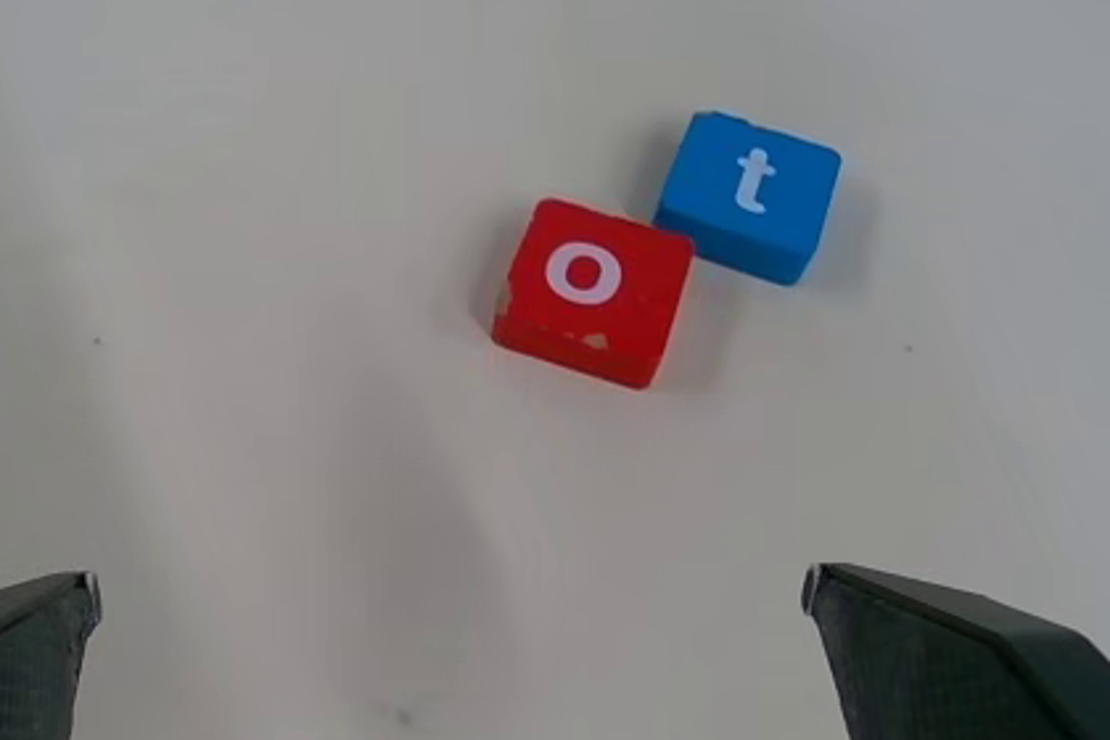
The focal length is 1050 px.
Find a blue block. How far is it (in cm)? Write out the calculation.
Pixel: (746, 191)
Edge pixels: (672, 172), (822, 222)
Apparent size = sqrt((822 - 672)^2 + (222 - 172)^2) = 158 px
Physical size: about 3.2 cm
Depth = focal length * physical size / apparent size = 1050 * 3.2 / 158 = 21.3 cm
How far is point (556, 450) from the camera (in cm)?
19.6
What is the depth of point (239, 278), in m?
0.214
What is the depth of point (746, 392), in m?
0.203
